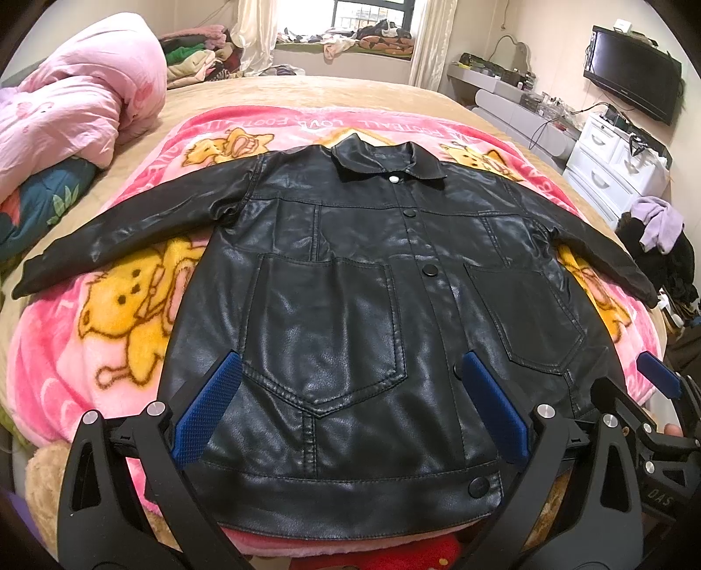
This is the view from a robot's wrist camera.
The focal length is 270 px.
From this vantage point, how far off is the black leather jacket near (345, 307)? In cm, please. Round it. Write numbers in words.
twenty-two centimetres
Let me know the depth of point (342, 454). In cm, please. Round it. Write numbers in words.
fifteen centimetres
distance from camera to point (324, 302)? In cm, please. Round it. Write numbers in words.
twenty-three centimetres
What's the depth of point (489, 382) in this frame? In cm, please. Round it. Write numbers in words.
eight centimetres
What's the z-distance of point (295, 76) from the camera? In cm, please. Round it. Write numbers in words.
one hundred twenty-nine centimetres
How far is point (487, 265) from where the picture was taken? In cm, please. Round it. Write numbers in words.
thirty centimetres
how far away is point (123, 263) from the black leather jacket near (345, 307)
In cm, please. Round it. Write numbers in words.
twenty-seven centimetres
What's the distance between point (342, 454) and point (355, 274)? In cm, please. Round it. Write numbers in words.
sixteen centimetres
